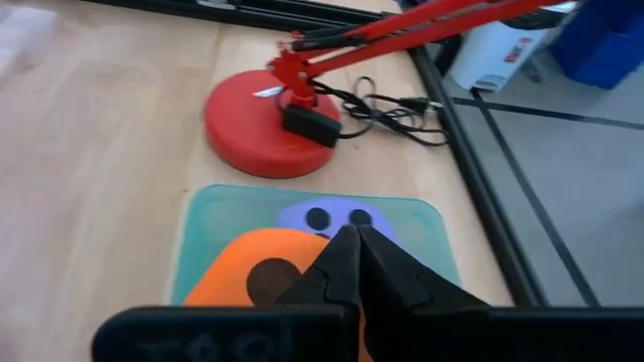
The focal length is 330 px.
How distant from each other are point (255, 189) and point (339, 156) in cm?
10.2

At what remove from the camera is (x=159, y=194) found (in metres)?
0.29

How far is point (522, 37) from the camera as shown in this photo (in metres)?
1.75

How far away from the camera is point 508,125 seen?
1924 millimetres

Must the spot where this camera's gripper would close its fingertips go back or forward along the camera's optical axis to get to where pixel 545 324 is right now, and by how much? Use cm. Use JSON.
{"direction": "back", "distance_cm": 7.3}

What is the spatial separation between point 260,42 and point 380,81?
17.8cm

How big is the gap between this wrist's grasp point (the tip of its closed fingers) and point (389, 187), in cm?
24.9

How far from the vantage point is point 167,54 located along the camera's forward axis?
404 mm

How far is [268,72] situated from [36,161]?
0.768ft

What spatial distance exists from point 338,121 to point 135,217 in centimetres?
20.0

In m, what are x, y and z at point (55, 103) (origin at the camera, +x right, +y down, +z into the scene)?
(-0.268, -0.081, 0.325)

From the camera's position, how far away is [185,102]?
36.2 centimetres

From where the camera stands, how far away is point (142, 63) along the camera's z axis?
38.5cm

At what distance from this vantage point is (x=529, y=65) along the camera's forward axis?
7.925 ft

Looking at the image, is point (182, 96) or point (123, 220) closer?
point (123, 220)

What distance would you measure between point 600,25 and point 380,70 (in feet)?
8.78

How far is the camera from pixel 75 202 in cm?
26.9

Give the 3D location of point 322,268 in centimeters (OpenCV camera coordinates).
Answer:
(0.0, 1.9, 7.4)

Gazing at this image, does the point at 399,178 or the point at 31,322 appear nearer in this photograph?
the point at 31,322

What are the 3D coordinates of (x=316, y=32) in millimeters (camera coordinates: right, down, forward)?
(-7, -130, 282)

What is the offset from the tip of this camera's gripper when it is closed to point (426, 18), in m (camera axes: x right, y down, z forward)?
(0.059, -0.132, 0.115)

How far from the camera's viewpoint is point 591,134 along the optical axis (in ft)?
6.68

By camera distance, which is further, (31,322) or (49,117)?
(49,117)

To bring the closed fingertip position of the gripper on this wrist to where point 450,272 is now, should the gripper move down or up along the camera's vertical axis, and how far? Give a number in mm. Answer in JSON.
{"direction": "down", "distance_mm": 63}

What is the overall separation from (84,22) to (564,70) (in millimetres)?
3042

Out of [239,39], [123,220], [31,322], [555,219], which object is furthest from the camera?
[555,219]

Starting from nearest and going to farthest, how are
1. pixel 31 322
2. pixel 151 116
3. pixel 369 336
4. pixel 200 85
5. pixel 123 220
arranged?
1. pixel 369 336
2. pixel 31 322
3. pixel 123 220
4. pixel 151 116
5. pixel 200 85
